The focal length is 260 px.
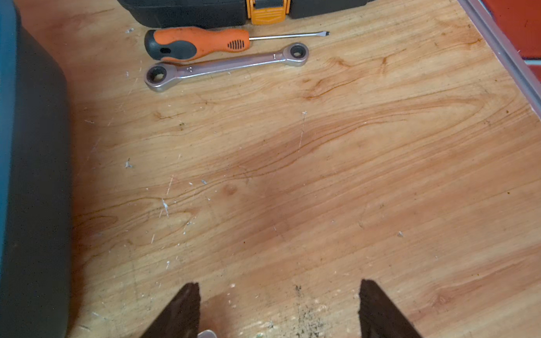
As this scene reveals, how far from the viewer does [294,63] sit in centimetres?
22.2

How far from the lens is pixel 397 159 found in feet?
0.665

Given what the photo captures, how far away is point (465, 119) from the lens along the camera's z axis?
21.1cm

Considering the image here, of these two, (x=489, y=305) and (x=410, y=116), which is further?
(x=410, y=116)

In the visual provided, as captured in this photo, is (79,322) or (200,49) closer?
(79,322)

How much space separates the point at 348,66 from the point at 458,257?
0.162 meters

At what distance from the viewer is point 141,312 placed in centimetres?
17.9

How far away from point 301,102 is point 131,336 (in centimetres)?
19.2

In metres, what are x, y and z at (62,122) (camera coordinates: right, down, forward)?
(-0.145, -0.031, 0.187)

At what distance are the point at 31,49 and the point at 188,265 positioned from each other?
0.161 meters

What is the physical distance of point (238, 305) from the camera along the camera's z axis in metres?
0.179

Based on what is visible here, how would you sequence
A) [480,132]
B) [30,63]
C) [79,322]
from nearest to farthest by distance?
[30,63], [79,322], [480,132]

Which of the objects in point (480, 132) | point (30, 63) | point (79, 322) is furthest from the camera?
point (480, 132)

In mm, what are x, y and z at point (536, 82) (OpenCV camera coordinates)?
(283, -86, 259)

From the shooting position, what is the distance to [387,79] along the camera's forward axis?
22.1cm

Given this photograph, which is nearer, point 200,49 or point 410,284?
point 410,284

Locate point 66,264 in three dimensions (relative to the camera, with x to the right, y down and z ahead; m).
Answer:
(-0.123, 0.053, 0.168)

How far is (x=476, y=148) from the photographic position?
0.204 metres

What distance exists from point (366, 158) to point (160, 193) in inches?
6.24

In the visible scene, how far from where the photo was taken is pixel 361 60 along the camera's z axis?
0.226 metres

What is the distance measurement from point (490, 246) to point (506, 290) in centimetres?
2.6

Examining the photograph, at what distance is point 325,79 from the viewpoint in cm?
22.2

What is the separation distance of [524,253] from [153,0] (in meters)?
0.324
